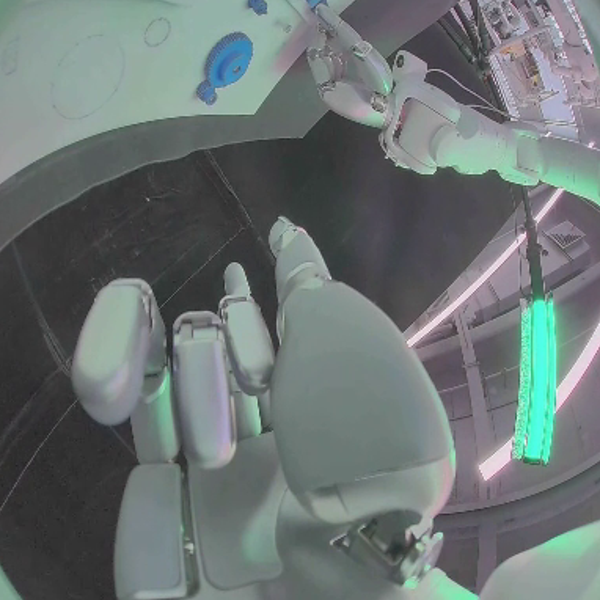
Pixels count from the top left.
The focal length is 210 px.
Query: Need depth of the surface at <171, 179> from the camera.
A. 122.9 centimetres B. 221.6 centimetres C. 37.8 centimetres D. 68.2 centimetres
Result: D. 68.2 centimetres
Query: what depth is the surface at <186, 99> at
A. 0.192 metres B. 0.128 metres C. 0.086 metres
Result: A. 0.192 metres
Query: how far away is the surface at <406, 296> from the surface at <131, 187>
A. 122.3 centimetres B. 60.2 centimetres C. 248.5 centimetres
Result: A. 122.3 centimetres
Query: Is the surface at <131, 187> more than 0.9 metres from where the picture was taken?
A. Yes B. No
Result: B. No
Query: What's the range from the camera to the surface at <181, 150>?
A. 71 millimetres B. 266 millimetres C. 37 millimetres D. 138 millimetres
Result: B. 266 millimetres
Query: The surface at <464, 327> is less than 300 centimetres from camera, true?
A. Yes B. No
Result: A. Yes
